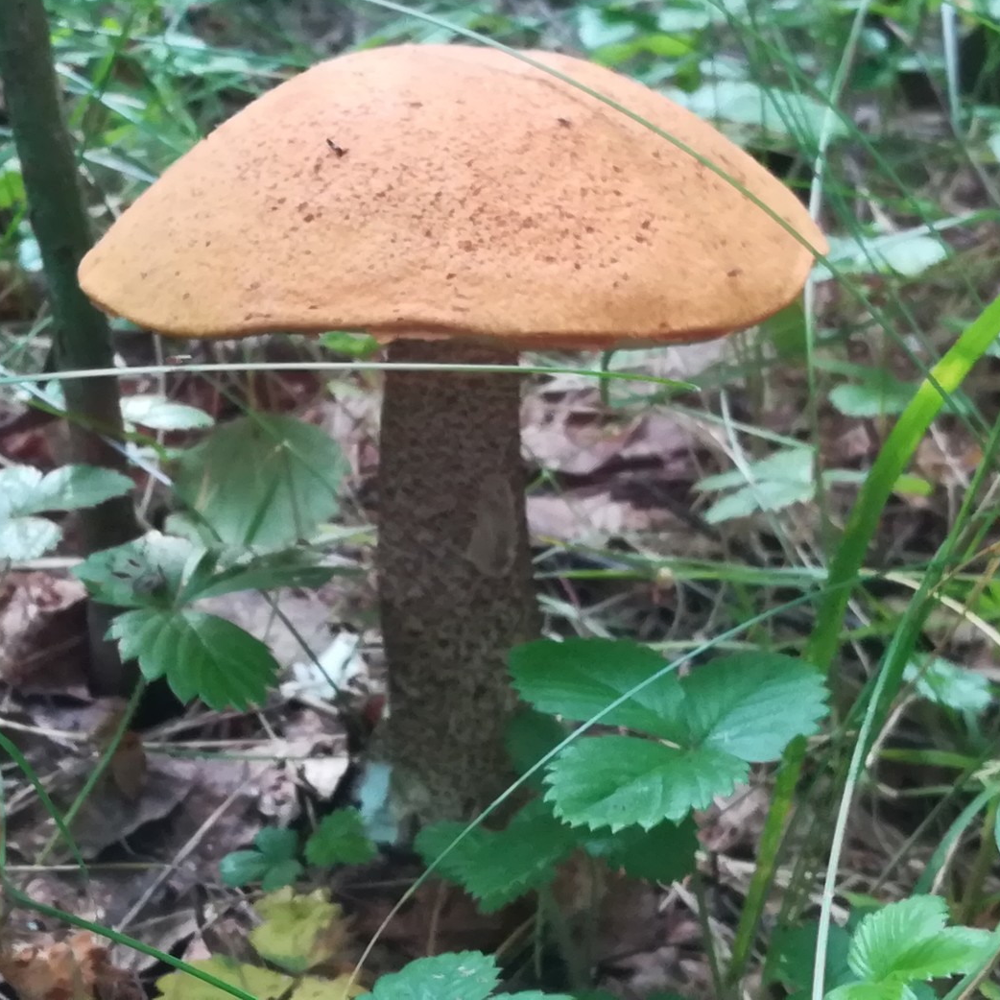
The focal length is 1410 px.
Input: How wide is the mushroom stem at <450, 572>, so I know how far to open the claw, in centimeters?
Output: 3.3 cm
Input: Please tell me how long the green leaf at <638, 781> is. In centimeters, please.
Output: 3.3 cm
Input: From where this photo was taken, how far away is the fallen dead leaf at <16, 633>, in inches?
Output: 14.1 in
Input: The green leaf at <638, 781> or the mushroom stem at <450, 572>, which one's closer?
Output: the green leaf
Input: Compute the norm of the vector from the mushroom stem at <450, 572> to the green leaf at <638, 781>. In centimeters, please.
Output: 8.6 cm
